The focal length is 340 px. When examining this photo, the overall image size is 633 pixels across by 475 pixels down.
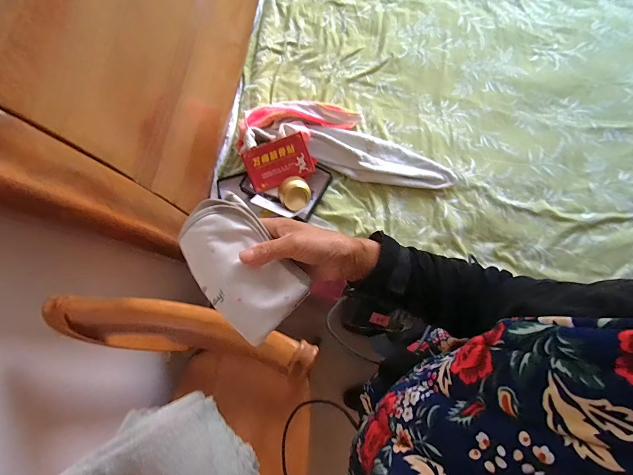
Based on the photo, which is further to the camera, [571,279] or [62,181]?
[571,279]

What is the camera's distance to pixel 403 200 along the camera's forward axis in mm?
871

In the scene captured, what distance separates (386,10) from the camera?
998 mm

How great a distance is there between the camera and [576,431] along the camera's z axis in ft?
0.528

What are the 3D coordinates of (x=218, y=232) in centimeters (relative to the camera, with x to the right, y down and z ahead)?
(-10.2, -0.6, 35.3)

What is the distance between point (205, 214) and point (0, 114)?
26.4 centimetres

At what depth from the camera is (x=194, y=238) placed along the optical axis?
35.5cm

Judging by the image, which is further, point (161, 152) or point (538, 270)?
point (538, 270)

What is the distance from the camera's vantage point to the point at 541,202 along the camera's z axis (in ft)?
2.803

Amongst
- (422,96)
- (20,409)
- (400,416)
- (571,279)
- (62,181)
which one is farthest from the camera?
(422,96)

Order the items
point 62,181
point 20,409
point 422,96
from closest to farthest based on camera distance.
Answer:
point 62,181, point 20,409, point 422,96

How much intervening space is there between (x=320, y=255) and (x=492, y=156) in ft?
2.452

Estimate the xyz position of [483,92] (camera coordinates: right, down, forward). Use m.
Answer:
(0.460, -0.398, 0.926)

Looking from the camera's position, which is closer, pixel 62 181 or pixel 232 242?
pixel 232 242

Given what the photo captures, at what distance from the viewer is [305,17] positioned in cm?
100.4

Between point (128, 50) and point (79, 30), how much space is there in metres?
0.085

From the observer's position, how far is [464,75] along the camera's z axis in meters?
0.941

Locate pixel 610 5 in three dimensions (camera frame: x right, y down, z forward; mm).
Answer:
(834, -658, 955)

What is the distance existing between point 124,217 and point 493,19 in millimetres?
1090

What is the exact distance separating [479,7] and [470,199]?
59.4 cm

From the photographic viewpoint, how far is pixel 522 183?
2.834ft

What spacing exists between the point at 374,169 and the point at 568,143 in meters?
0.510

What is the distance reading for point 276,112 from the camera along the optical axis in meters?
0.835
